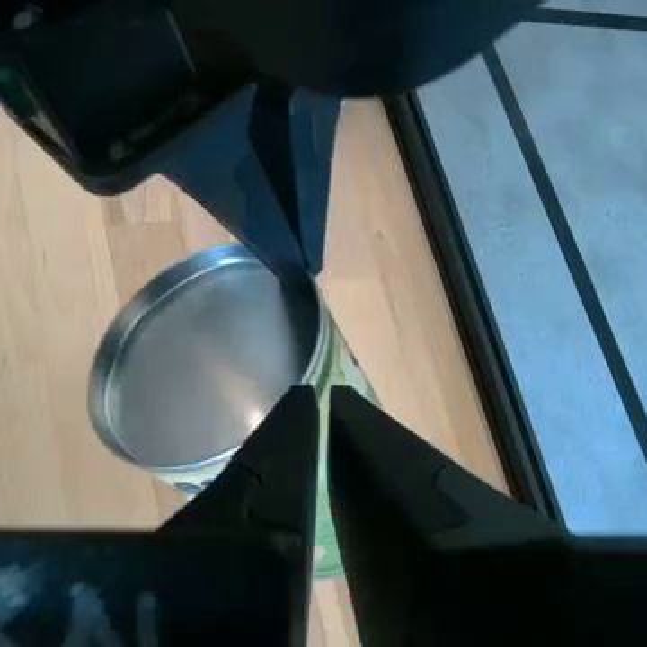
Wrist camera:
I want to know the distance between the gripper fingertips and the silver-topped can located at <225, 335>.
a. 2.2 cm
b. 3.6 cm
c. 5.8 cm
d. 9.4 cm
c
